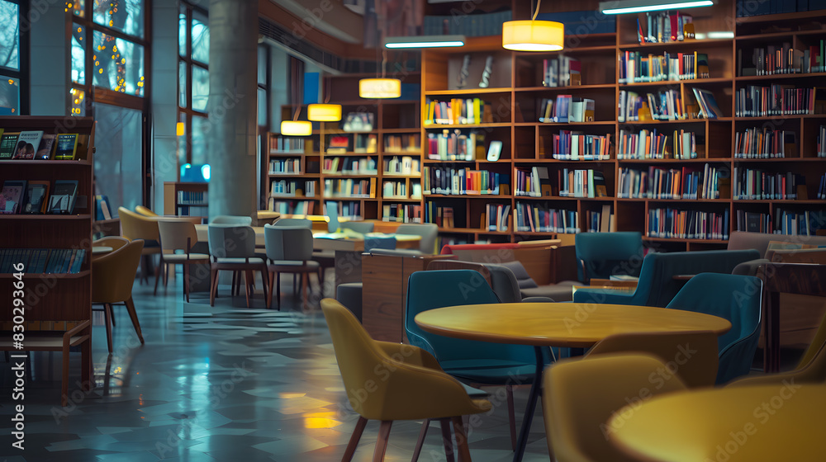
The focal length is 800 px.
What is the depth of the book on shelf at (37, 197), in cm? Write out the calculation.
Opposite edges: (40, 180), (33, 214)
True size ~ 20.3 cm
Apparent size = sqrt((40 - 33)**2 + (214 - 180)**2) = 35 px
Depth = focal length * true size / apparent size = 800 * 20.3 / 35 = 464.0 cm
